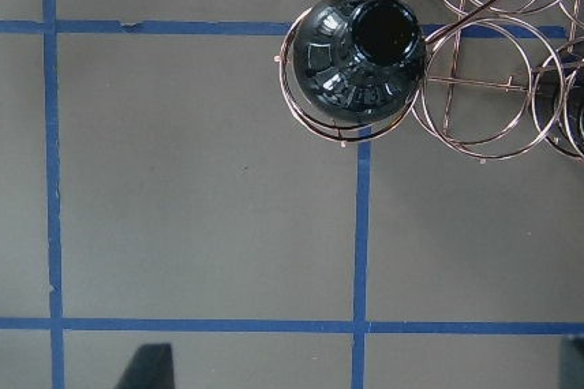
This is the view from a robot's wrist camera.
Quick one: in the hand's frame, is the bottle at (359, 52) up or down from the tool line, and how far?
Go 3 in up.
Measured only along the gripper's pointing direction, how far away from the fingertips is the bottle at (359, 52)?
Around 3 in to go.
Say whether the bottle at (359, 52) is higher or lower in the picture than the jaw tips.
In the picture, the bottle at (359, 52) appears higher than the jaw tips.
